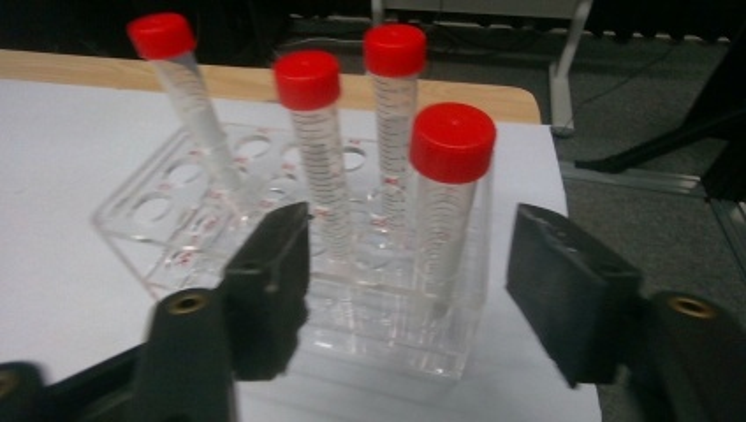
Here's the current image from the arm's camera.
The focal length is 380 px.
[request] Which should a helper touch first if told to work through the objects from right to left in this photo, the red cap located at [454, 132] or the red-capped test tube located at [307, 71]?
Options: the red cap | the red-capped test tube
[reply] the red cap
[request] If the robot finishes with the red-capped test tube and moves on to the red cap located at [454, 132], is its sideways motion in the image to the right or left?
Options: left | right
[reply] right
